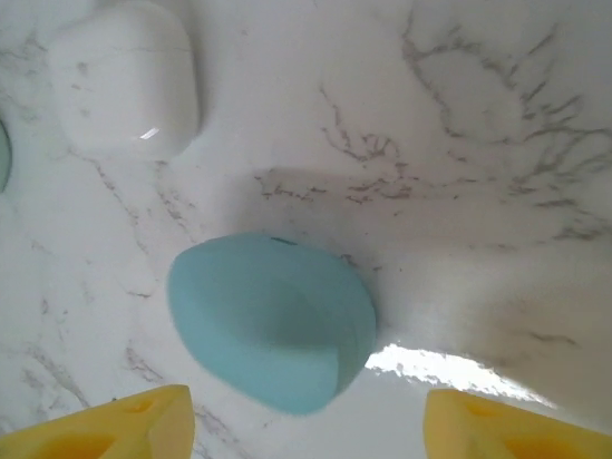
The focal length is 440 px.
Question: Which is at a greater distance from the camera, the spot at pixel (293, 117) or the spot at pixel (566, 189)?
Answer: the spot at pixel (293, 117)

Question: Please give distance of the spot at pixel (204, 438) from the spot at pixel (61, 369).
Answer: 128 mm

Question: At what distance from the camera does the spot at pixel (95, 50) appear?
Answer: 126 mm

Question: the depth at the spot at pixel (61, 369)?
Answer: 257 mm

